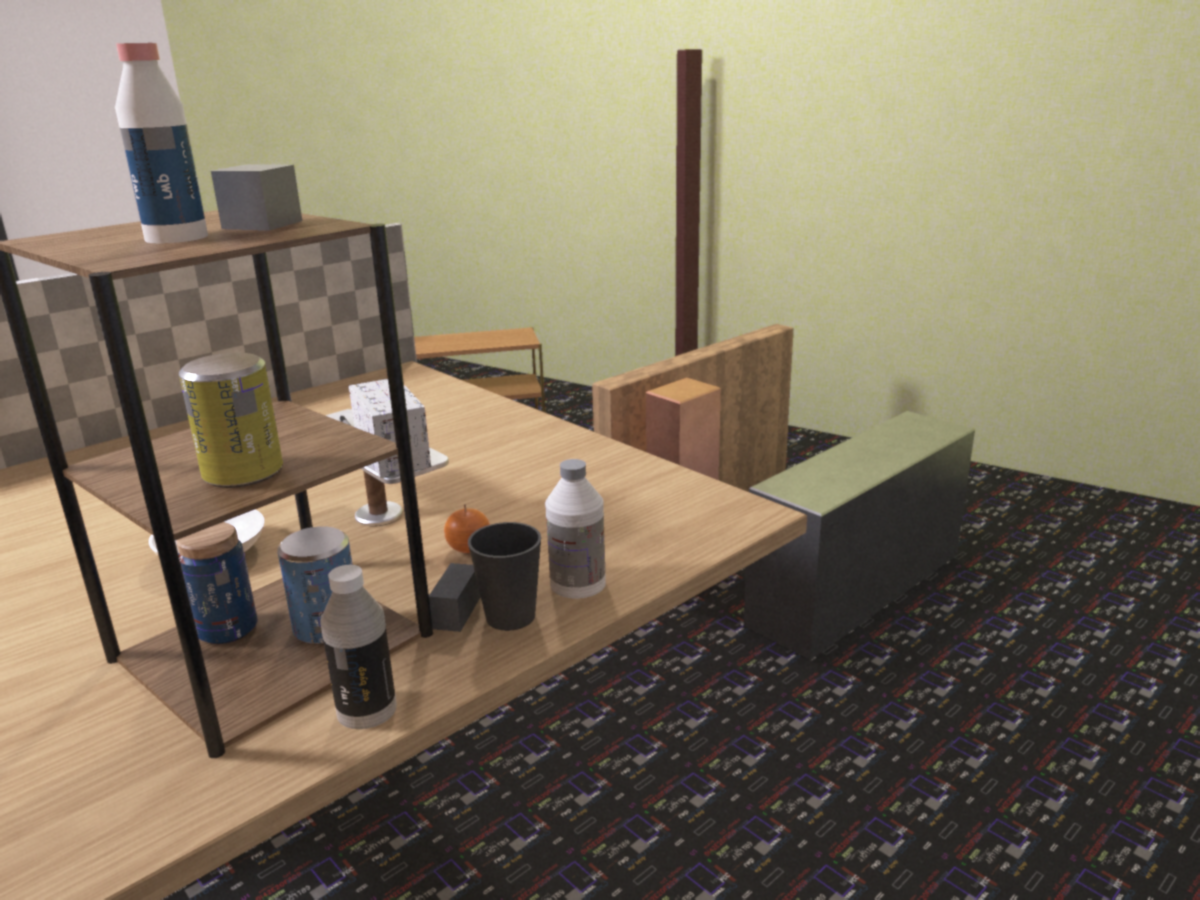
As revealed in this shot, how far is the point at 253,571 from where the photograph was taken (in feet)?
3.79

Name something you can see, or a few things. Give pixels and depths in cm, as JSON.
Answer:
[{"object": "jar", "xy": [218, 584], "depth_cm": 97.0}]

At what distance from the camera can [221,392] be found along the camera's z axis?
2.658 ft

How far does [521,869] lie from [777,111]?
2.78m

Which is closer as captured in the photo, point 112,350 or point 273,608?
point 112,350

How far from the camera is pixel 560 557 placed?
106.3 centimetres

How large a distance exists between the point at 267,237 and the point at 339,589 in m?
0.32

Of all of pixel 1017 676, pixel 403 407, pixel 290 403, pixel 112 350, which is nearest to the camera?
pixel 112 350

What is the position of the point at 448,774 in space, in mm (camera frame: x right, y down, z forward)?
(-335, 718, 2028)

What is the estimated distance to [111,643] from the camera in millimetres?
978

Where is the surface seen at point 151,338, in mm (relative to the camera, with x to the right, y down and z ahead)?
(-772, -192, 1579)

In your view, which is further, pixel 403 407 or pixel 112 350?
pixel 403 407

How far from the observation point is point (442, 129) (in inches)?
171.20

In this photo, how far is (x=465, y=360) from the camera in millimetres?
4793

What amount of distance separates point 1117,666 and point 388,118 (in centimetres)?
388.5

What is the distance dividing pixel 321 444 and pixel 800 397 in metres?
3.06

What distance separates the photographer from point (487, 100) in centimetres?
414.7

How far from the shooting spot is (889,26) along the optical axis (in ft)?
10.23
